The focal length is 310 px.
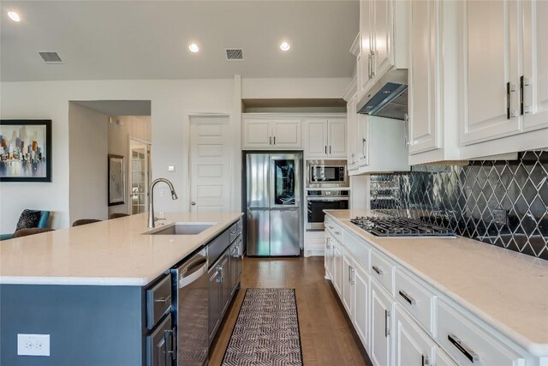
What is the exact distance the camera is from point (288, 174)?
5047 millimetres

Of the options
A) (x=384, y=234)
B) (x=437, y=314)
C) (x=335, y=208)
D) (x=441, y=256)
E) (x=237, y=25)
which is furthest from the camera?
(x=335, y=208)

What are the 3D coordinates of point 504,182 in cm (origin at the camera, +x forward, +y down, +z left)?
(152, 0, -114)

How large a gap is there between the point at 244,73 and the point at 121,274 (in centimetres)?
449

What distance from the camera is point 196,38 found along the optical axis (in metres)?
4.39

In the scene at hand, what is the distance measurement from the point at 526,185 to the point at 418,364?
0.92 metres

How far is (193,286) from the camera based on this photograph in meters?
1.58

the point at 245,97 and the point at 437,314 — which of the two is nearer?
the point at 437,314

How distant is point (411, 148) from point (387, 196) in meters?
1.65

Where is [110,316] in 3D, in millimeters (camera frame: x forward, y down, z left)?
(1099, 477, 583)

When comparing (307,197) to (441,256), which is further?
(307,197)

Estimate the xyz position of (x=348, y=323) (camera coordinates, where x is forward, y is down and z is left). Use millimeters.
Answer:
(2631, 1202, -641)

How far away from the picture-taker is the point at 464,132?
4.48ft

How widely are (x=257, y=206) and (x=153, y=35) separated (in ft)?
9.62

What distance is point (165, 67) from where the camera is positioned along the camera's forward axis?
16.2 feet

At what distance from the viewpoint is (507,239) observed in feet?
4.91

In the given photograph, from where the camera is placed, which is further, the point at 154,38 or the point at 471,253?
the point at 154,38

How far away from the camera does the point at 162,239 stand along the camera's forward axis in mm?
1790

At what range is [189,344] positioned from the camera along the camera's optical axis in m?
1.51

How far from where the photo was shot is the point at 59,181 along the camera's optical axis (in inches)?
207

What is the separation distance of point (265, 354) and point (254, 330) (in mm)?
379

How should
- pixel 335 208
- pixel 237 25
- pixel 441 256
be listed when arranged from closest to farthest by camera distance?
pixel 441 256 → pixel 237 25 → pixel 335 208

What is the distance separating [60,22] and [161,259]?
448 centimetres
